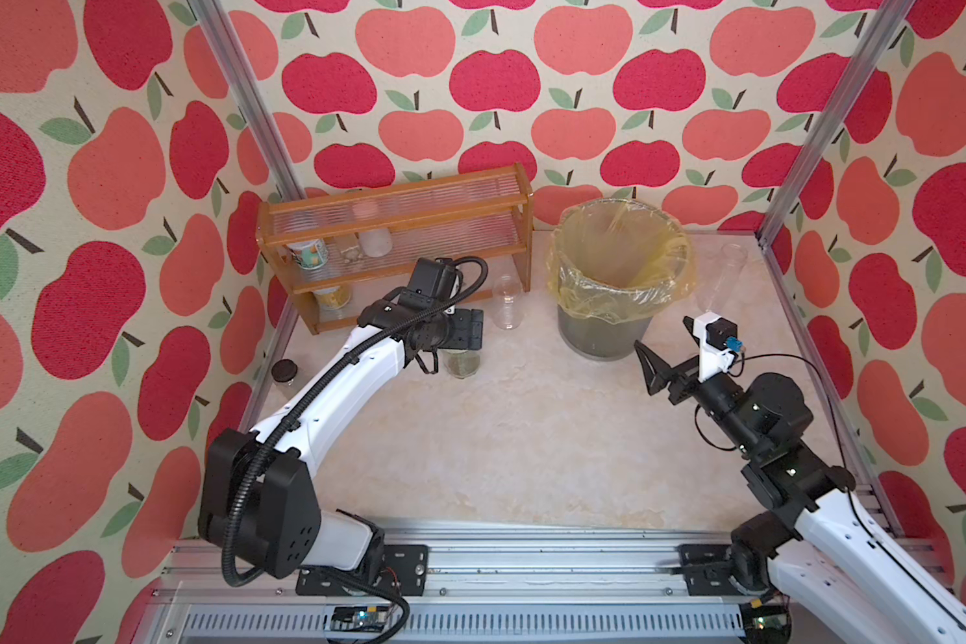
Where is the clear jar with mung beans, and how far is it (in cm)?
(507, 289), 99.3 cm
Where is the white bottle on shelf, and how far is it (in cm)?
(376, 242), 97.1 cm
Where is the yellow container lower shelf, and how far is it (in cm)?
(335, 297), 102.3 cm
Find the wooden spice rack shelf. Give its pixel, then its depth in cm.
(317, 248), 93.0 cm
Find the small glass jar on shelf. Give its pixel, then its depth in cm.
(354, 258), 96.4 cm
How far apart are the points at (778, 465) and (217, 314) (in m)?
0.933
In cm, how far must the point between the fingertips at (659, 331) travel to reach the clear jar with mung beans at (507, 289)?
35.6
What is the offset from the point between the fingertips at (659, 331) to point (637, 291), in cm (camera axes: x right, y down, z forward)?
-2.4, -6.1, 4.0
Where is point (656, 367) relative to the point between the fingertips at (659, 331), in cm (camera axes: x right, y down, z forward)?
-2.9, 4.1, -7.8
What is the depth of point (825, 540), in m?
0.524
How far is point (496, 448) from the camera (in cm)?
88.9
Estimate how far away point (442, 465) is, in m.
0.865
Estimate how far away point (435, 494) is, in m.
0.830
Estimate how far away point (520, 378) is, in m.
0.972
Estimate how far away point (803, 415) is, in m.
0.541
